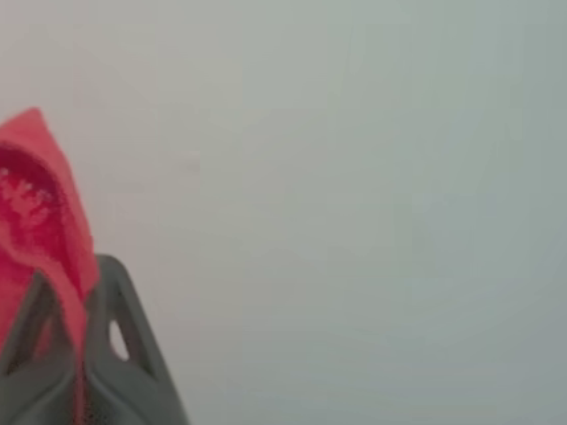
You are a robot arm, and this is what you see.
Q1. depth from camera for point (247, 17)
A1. Close to 192 millimeters.

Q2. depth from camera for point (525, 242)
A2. Close to 238 millimeters.

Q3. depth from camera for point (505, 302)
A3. Close to 257 millimeters.

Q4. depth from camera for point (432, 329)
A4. Close to 273 millimeters.

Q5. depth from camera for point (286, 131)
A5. Close to 216 millimeters.

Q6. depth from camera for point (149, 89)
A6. Close to 209 millimeters.

